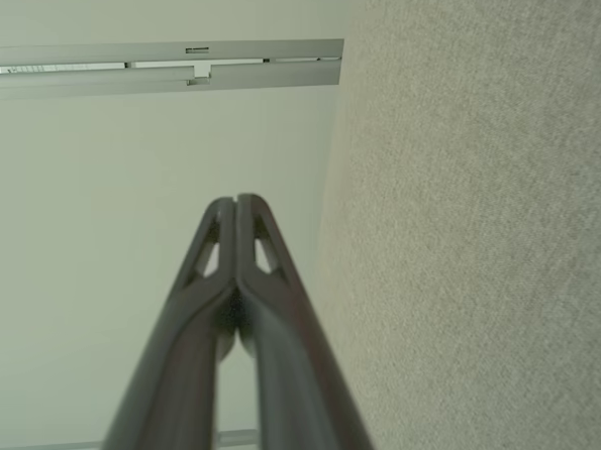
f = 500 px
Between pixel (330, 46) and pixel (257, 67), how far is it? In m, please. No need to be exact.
About 0.12 m.
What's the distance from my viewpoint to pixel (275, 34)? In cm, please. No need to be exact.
About 73 cm from the camera.
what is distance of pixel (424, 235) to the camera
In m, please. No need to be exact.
It's 0.28 m away.
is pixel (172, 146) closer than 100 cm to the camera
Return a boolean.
True
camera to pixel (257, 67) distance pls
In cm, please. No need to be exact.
The camera is 73 cm from pixel (257, 67).
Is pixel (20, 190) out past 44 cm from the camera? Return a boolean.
True
